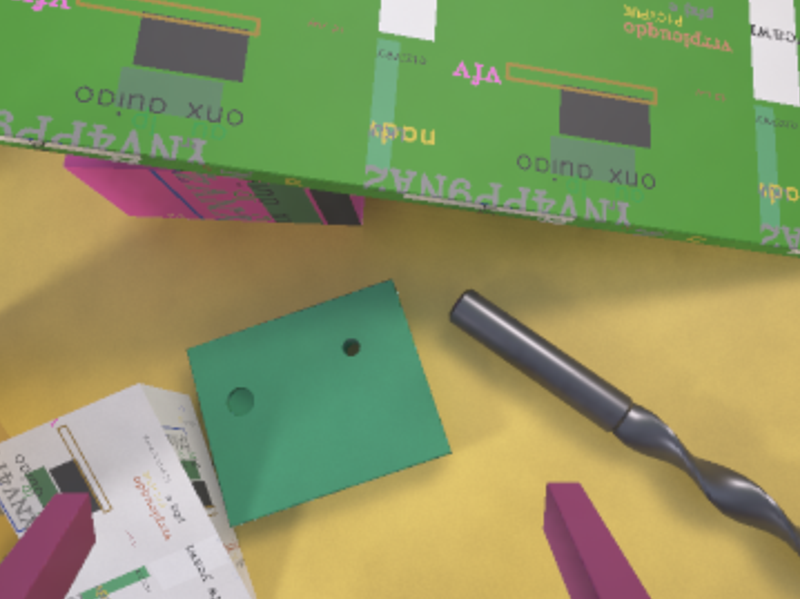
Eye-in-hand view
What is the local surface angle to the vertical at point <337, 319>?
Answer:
90°
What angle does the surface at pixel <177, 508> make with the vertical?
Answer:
63°
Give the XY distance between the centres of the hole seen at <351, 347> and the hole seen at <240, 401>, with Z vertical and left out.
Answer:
3.8 cm
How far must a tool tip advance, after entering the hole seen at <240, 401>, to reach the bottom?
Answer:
0.3 cm
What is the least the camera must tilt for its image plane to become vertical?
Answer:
76°
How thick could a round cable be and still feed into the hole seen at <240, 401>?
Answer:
0.9 cm
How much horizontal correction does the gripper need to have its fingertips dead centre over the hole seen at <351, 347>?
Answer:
4.6 cm
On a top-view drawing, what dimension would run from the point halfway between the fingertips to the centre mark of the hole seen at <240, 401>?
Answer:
4.5 cm
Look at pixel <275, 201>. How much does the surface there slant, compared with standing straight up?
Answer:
0°
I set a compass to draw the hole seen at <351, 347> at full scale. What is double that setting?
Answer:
0.6 cm
